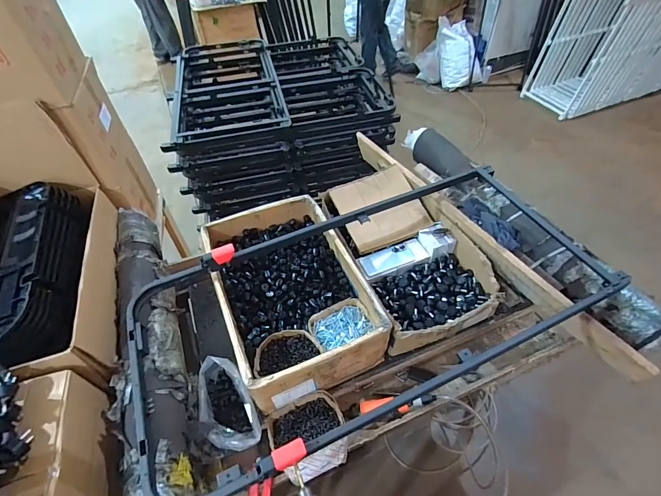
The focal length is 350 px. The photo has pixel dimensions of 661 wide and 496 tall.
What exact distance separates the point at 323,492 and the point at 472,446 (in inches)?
23.55

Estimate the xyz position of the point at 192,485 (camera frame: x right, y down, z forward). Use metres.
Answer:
(-0.254, 0.438, 0.647)

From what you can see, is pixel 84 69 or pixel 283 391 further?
pixel 84 69

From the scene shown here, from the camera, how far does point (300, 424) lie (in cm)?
80.4

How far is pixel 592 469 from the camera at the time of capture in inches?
54.55

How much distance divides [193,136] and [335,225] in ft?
2.896

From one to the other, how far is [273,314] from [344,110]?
172.8 cm

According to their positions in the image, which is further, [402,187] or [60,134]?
[402,187]

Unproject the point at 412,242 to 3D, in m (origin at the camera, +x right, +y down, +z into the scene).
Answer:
(0.255, -0.017, 1.092)

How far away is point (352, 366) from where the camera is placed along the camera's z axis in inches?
33.31

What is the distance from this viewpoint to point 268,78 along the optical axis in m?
1.905

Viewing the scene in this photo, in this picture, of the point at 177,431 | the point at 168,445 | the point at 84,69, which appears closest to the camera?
the point at 168,445

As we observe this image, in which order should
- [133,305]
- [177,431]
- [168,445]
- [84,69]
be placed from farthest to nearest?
[84,69]
[133,305]
[177,431]
[168,445]

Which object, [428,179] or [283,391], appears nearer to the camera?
[283,391]

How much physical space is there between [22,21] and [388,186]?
0.983 metres

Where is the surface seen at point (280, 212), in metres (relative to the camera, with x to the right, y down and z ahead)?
(-0.160, -0.112, 1.117)

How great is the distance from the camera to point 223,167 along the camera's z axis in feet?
5.477

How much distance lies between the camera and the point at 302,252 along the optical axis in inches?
42.66

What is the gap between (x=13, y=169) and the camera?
2.972 ft

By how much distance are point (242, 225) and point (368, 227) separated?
38.9 cm

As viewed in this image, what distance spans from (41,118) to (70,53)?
25.1 centimetres

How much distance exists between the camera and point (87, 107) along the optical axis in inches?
36.71

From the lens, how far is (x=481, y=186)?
1.099 meters
